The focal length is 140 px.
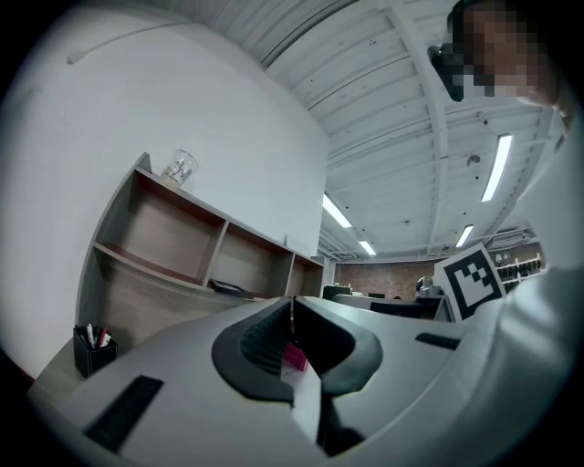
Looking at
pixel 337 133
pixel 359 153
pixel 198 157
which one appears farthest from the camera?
pixel 359 153

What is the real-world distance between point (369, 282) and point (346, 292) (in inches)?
108.47

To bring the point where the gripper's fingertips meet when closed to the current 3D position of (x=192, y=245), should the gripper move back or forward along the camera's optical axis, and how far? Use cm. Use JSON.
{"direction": "forward", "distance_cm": 31.2}

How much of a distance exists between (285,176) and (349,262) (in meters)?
4.925

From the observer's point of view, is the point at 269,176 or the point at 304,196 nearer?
the point at 269,176

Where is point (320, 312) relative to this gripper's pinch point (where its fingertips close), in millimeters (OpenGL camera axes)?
(11, 3, 31)

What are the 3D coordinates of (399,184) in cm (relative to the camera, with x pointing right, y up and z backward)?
(176.8, 78.7, -185.3)

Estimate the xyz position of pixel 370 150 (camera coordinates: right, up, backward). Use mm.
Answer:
(1050, 1090, -1533)

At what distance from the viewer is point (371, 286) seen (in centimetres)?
433.9

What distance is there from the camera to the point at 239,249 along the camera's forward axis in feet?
1.803

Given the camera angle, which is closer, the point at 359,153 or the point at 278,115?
the point at 278,115

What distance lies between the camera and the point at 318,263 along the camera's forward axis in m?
0.704

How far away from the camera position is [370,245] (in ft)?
12.513

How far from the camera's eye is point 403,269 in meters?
3.817

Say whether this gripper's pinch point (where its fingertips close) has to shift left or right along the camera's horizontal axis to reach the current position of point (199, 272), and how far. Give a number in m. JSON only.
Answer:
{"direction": "left", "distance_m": 0.308}

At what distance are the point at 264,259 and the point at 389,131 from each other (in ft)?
6.362

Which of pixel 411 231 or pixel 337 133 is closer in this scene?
pixel 337 133

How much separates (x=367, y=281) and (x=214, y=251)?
17.804ft

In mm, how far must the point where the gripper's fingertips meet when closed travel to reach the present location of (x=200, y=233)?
476

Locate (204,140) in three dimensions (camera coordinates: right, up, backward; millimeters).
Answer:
(-371, 401, -473)

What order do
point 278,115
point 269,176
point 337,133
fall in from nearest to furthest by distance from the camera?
1. point 269,176
2. point 278,115
3. point 337,133

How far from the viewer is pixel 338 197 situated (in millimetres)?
2519

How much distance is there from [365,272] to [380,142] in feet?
14.928

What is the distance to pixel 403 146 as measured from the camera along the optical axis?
4.255ft

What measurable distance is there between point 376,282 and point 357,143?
459.1 centimetres

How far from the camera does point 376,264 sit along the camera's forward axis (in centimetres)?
454.1

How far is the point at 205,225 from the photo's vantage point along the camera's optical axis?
1.516 feet
